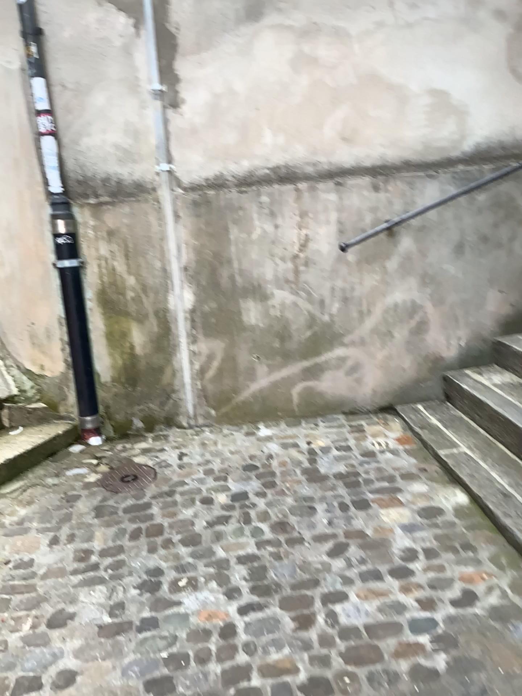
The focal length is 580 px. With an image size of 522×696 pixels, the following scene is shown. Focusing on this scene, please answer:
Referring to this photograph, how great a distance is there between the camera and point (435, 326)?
3270mm

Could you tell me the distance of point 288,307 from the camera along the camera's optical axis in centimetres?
320

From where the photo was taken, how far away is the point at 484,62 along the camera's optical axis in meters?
3.10

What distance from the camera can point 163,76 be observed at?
298 centimetres

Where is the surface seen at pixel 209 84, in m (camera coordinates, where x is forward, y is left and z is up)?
(3.02, 0.26, 1.33)

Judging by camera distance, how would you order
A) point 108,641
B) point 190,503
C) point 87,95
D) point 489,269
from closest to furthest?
1. point 108,641
2. point 190,503
3. point 87,95
4. point 489,269

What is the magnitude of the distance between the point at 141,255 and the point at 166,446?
102 centimetres

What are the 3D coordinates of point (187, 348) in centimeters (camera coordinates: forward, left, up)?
(319, 40, -4)

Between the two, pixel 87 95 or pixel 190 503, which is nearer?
pixel 190 503

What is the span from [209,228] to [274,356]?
785 millimetres

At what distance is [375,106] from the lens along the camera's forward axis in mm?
3094

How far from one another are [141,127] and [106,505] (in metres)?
1.89

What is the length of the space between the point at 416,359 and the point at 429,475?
2.94ft

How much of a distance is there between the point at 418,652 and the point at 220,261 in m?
2.09

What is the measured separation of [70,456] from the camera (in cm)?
297

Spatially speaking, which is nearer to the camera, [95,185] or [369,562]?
[369,562]

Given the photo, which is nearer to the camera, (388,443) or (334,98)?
(388,443)

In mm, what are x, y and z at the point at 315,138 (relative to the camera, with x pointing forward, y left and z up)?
(3096, -297, 1078)

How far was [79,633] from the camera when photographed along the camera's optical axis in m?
1.84

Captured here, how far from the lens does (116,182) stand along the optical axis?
3.05 m

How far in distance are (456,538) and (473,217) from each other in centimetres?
180

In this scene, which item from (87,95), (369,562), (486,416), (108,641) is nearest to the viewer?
(108,641)

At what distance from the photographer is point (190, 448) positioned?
2.97 m
